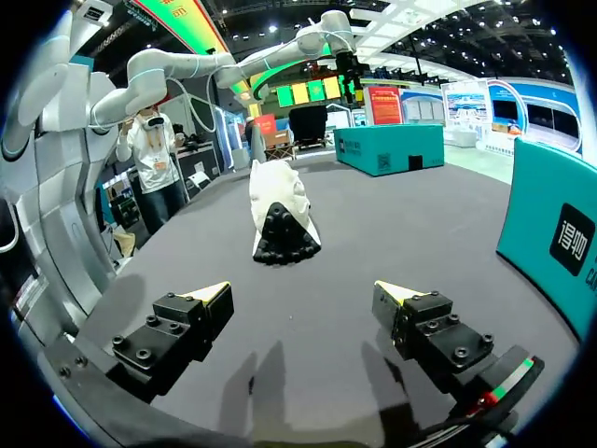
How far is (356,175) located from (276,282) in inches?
17.75

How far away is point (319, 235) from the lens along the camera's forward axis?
293 mm

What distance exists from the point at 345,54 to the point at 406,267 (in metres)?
0.67

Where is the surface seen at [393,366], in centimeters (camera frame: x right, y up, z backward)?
(6.6, -11.0, -10.1)

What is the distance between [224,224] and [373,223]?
0.963 feet

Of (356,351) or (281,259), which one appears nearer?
(356,351)

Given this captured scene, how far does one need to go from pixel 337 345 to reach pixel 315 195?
0.36m

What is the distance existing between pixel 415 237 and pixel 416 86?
24.389 ft

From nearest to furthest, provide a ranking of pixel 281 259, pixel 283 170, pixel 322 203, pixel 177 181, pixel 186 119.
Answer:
pixel 283 170, pixel 281 259, pixel 322 203, pixel 177 181, pixel 186 119

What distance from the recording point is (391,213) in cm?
31.7

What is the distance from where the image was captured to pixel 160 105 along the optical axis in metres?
3.54

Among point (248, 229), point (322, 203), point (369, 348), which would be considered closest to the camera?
point (369, 348)

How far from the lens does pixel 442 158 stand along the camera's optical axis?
52.8 centimetres

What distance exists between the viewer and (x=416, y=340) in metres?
0.05

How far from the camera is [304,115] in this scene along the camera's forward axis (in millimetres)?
5702

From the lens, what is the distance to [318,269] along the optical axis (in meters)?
0.23

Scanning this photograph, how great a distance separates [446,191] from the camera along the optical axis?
0.35 m

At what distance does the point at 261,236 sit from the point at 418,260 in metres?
0.20

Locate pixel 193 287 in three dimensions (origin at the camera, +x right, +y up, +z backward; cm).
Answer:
(-14.3, -9.5, -21.9)

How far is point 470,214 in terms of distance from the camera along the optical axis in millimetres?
253

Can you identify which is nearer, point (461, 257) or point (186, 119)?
point (461, 257)

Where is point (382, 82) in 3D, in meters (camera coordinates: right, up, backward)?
(2.895, 4.766, -5.565)

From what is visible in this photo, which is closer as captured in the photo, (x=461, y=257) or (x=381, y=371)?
(x=381, y=371)
